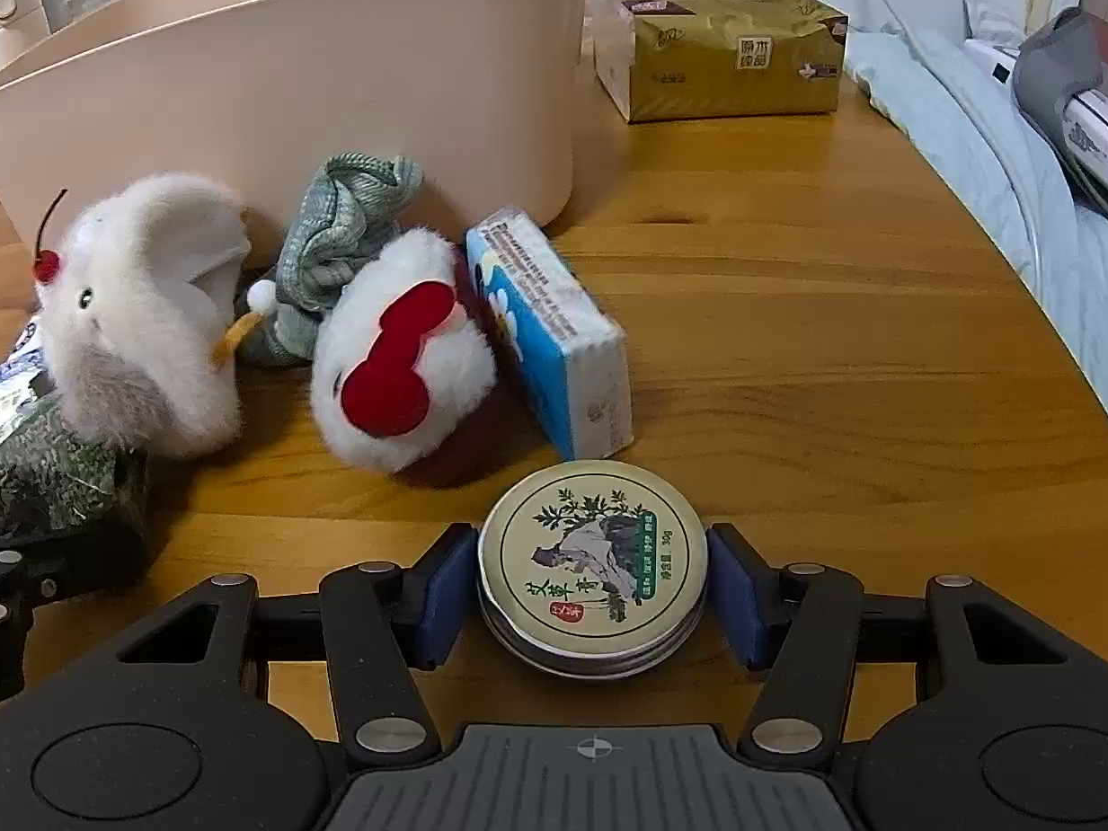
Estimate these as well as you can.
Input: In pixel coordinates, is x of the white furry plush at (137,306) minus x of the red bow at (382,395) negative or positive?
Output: negative
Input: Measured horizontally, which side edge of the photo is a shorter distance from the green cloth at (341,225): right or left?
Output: left
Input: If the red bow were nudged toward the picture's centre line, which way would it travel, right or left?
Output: right
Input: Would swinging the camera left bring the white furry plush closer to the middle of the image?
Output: yes
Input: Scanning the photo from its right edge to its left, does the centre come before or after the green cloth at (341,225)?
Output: before
